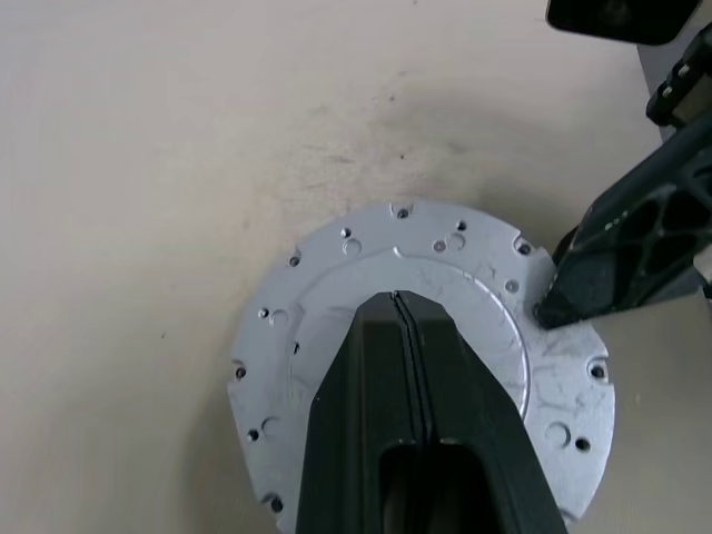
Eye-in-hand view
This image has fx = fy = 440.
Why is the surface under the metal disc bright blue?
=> The surface isn't bright blue; it is a pale beige or off-white colour.
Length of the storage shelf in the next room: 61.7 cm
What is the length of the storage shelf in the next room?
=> 61.7 cm
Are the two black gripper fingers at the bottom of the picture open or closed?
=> Closed together
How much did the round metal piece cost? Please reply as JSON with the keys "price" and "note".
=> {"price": null, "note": "The photo doesn't show what it cost, so I can't tell."}
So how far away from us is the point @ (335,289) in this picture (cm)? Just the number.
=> 11.5
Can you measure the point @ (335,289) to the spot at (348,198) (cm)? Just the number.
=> 6.7
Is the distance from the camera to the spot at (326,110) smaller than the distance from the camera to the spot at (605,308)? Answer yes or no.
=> no
